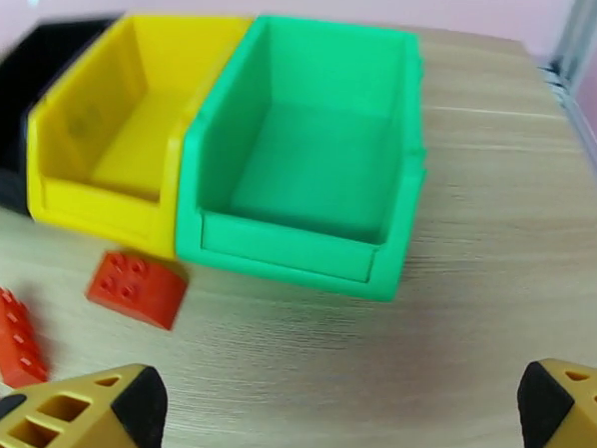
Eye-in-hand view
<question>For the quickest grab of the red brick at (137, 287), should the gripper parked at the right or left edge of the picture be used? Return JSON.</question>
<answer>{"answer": "left"}</answer>
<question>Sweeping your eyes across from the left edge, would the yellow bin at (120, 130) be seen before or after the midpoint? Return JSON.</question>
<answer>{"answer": "before"}</answer>
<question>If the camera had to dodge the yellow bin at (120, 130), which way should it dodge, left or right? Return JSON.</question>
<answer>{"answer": "right"}</answer>
